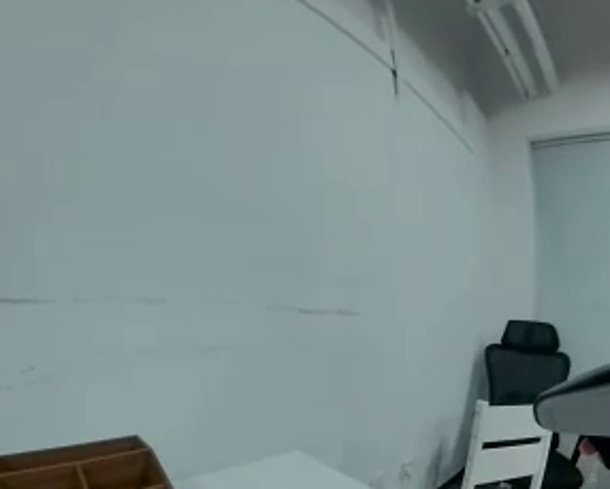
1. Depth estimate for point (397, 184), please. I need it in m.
1.390 m
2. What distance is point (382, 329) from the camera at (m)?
1.193 m
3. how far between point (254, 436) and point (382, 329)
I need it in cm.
64.7 cm
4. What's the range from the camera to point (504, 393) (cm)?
170.2 cm
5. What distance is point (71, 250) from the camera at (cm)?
52.3 cm
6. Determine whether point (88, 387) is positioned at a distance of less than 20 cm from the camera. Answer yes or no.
no
